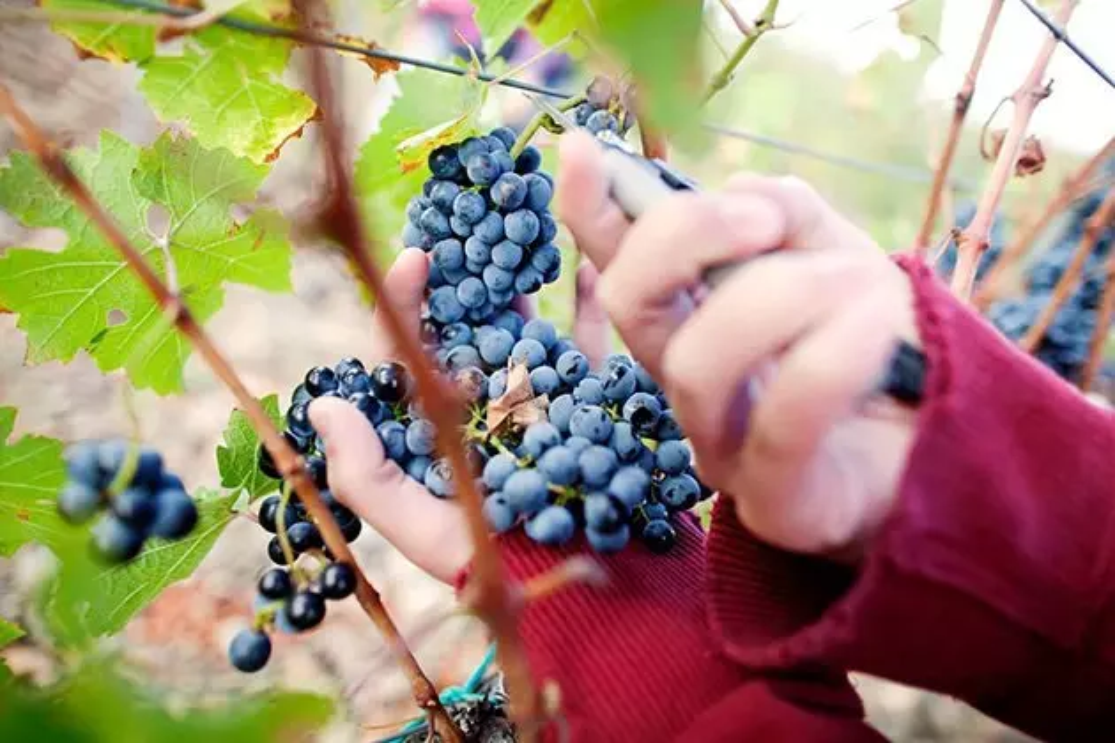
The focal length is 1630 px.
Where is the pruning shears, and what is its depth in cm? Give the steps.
Position in the image: (662, 183)
Edges: (524, 94), (924, 391)
Span in pixels = √((924 - 524)² + (391 - 94)²) = 498 px
Physical span ≈ 16.7 cm
Depth = focal length × physical span / span in pixels = 1630 × 16.7 / 498 = 54.7 cm
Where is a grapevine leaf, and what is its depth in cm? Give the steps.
Position in the image: (135, 579)
Edges: (52, 625), (234, 513)
Span in pixels = √((234 - 52)² + (625 - 513)²) = 214 px
Physical span ≈ 8.6 cm
Depth = focal length × physical span / span in pixels = 1630 × 8.6 / 214 = 65.5 cm
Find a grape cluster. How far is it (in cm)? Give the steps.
Position in the image: (484, 227)
Edges: (475, 321), (494, 130)
Span in pixels = √((494 - 475)² + (321 - 130)²) = 192 px
Physical span ≈ 7.7 cm
Depth = focal length × physical span / span in pixels = 1630 × 7.7 / 192 = 65.4 cm
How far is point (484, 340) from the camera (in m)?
0.641
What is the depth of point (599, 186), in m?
0.539
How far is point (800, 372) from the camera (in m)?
0.486
